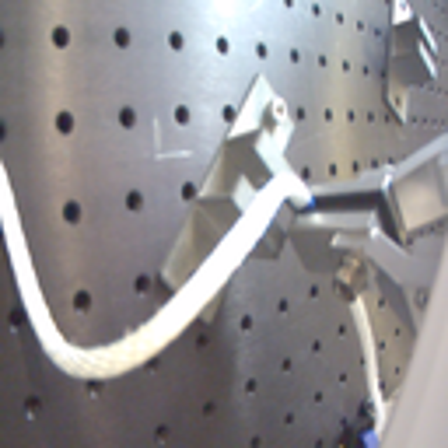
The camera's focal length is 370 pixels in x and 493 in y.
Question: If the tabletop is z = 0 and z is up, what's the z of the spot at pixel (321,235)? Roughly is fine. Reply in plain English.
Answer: The spot at pixel (321,235) is 55 millimetres above the tabletop.

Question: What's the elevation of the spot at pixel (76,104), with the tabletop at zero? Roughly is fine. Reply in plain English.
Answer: Measured up from the tabletop, the spot at pixel (76,104) is at 0 millimetres.

